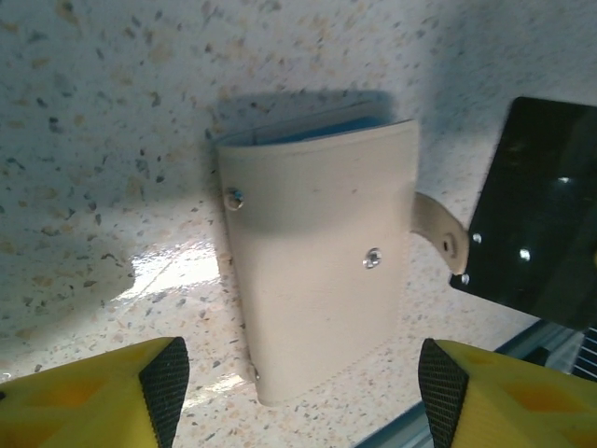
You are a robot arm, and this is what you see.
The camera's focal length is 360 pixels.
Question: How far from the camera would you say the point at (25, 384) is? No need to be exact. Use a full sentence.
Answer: The distance from the camera to the point at (25, 384) is 65 mm.

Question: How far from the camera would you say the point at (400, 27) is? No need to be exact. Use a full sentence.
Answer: The distance from the camera to the point at (400, 27) is 139 mm.

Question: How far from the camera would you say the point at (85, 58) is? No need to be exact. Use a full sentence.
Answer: The distance from the camera to the point at (85, 58) is 83 mm.

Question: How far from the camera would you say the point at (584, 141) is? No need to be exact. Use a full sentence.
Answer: The distance from the camera to the point at (584, 141) is 112 mm.

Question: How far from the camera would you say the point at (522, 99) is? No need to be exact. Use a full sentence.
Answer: The distance from the camera to the point at (522, 99) is 116 mm.

